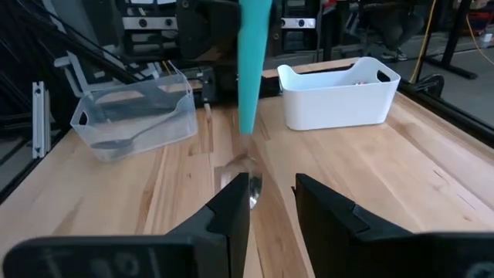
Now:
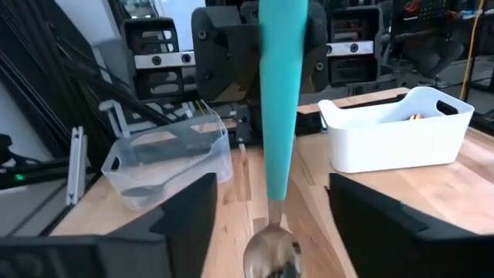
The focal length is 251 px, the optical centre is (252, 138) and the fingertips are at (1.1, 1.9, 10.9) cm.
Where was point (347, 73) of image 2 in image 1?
[296, 43]
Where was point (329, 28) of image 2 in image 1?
[284, 2]
